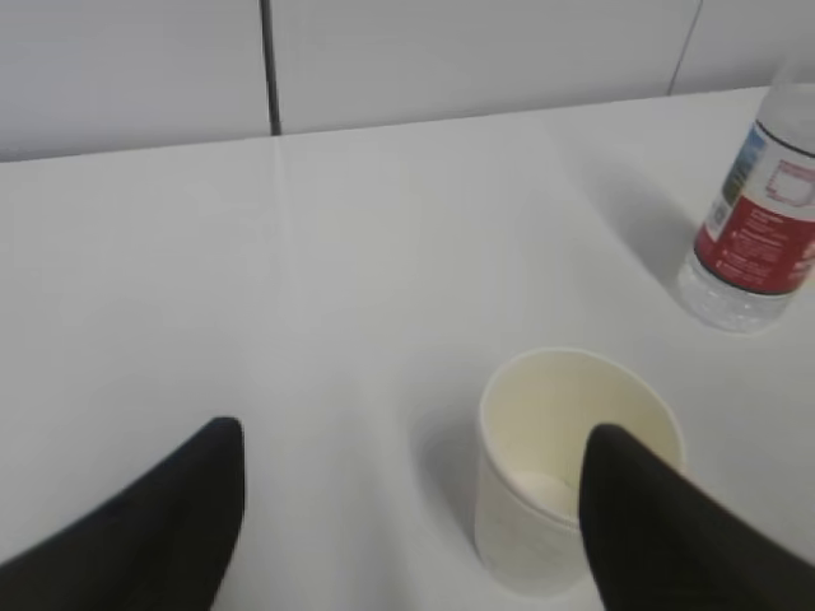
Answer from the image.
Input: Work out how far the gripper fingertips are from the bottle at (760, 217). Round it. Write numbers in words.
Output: twenty-seven centimetres
